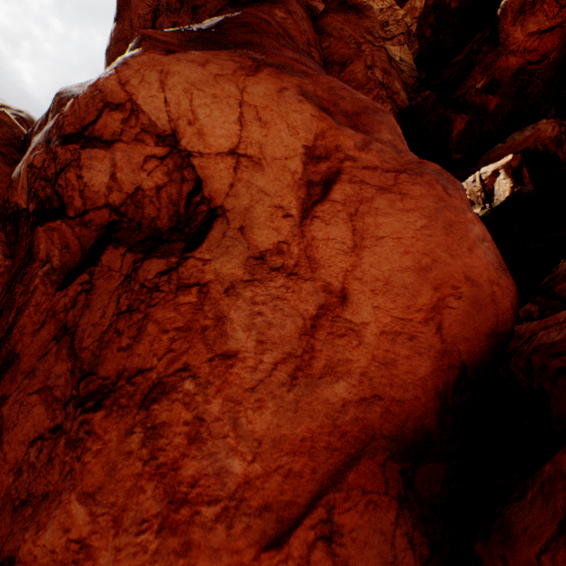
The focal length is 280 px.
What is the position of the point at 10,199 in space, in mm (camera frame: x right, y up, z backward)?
(-8488, 2600, -8805)

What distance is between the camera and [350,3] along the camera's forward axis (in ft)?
68.6

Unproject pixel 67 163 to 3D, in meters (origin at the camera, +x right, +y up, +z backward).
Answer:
(-5.92, 3.29, -7.77)

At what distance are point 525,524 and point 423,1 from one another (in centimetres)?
3443

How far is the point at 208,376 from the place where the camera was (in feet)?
17.5

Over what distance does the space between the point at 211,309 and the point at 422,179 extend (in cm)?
705

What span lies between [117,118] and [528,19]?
19311 mm

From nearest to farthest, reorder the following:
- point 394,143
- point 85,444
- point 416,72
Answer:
point 85,444 < point 394,143 < point 416,72

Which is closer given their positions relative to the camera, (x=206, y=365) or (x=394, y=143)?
(x=206, y=365)

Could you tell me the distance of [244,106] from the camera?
25.3ft

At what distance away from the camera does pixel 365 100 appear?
8992 mm

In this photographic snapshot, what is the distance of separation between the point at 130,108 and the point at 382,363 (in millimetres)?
8984

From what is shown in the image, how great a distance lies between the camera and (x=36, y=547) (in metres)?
4.38

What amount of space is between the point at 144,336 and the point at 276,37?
12.3 m

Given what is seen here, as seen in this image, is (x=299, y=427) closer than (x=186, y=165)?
Yes

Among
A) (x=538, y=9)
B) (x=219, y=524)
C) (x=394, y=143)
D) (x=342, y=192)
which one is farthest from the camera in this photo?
(x=538, y=9)

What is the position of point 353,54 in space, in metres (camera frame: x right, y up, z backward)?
(4.90, 15.94, -19.73)

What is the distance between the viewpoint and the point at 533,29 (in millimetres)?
13680

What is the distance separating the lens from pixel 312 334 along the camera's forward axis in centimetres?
585

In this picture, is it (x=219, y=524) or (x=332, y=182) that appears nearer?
(x=219, y=524)

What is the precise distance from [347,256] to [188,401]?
4419 mm

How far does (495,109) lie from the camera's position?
16.4 m

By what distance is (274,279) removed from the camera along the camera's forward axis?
6.09 metres
